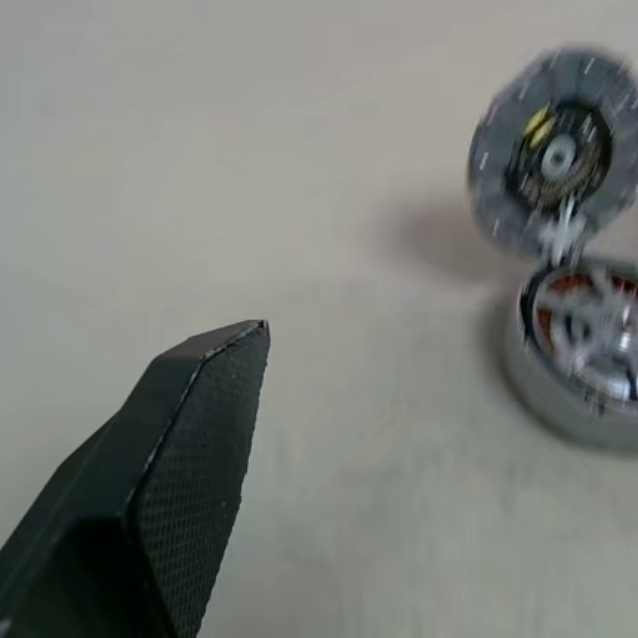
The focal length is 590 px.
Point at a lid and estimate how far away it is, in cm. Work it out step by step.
Location: (563, 138)
Edges: (481, 227), (636, 81)
Apparent span = √((636 - 481)² + (227 - 81)²) = 213 px
Real span ≈ 9.1 cm
Distance from the camera = focal length × real span / apparent span = 590 × 9.1 / 213 = 25.2 cm
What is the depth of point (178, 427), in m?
0.066
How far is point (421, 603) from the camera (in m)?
0.191
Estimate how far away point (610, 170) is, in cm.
26.1
